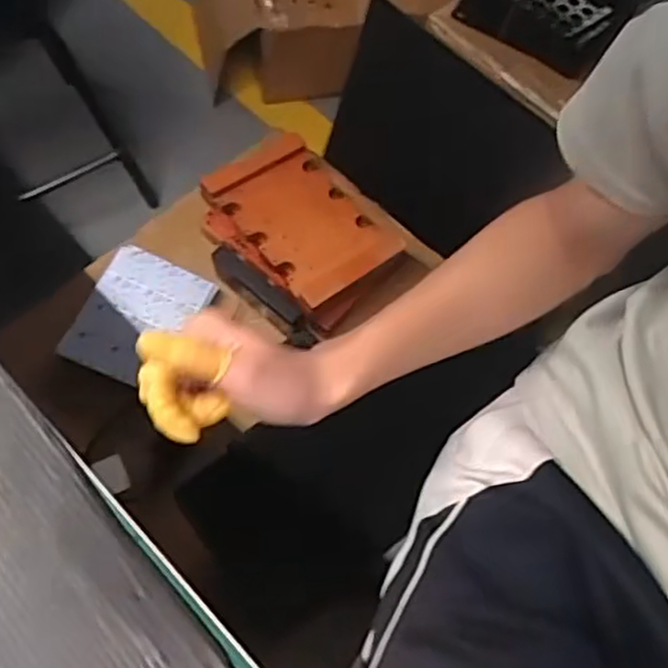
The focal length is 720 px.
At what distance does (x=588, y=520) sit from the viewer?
0.484 meters

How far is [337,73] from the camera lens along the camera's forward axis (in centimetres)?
137.0

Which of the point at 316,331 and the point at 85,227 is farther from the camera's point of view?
the point at 85,227

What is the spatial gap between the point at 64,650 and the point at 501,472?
297 millimetres

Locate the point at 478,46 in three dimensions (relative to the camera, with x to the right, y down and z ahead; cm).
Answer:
(20.9, -41.7, 102.9)

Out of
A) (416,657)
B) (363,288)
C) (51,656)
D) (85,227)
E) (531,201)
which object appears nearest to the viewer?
(51,656)

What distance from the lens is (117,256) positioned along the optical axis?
98.3 cm

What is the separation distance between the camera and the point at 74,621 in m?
0.334

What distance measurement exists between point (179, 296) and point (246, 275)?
9.4cm

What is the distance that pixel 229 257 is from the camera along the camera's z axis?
0.979 meters

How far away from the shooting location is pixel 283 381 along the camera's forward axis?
451mm

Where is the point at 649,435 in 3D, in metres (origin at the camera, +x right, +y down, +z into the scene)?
(0.207, 0.066, 0.477)

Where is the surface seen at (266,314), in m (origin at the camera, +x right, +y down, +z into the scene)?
(-0.093, -0.027, 0.988)

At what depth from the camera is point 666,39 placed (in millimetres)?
306

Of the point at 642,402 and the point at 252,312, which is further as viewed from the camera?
the point at 252,312

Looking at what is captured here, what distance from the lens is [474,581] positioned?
1.534 feet

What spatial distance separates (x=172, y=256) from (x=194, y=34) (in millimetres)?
743

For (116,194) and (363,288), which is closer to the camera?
(363,288)

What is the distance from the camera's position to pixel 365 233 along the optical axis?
100.1cm

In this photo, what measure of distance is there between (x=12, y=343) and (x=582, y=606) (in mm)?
771

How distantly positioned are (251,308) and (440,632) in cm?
61.7

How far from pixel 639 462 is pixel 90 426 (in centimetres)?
73.0

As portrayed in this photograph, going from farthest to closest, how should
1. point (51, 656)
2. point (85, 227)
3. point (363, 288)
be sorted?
point (85, 227), point (363, 288), point (51, 656)
